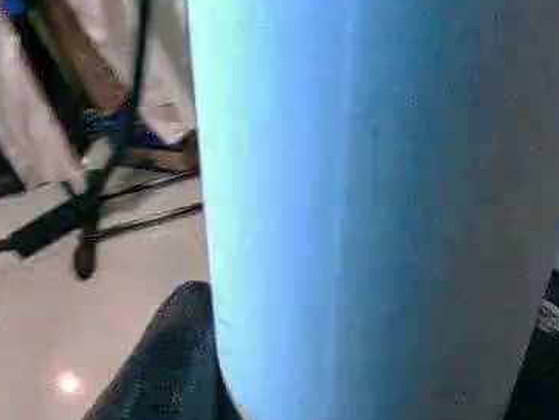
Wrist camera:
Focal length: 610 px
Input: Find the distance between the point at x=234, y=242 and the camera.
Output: Around 62mm.
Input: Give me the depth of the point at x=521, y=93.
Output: Around 48mm.
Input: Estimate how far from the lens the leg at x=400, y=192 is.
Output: Around 52mm.
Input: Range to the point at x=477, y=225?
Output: Around 54mm.
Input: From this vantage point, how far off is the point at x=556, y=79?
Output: Around 49mm.
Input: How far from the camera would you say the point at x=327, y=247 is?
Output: Around 56mm.
